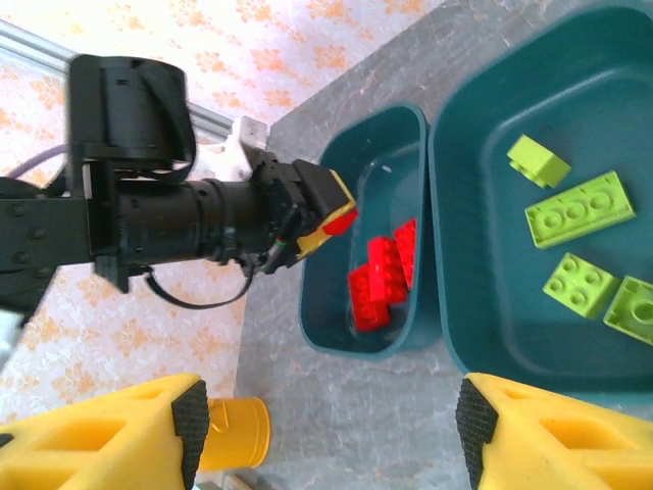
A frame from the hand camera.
Would the green brick @ x=532, y=158 have to shift to the right or to the left to be centred horizontally in the shot? Answer: left
Right or left? Which way must the olive-green lego brick @ x=597, y=204 be moved for it to appear horizontally centred in the photo? Answer: left
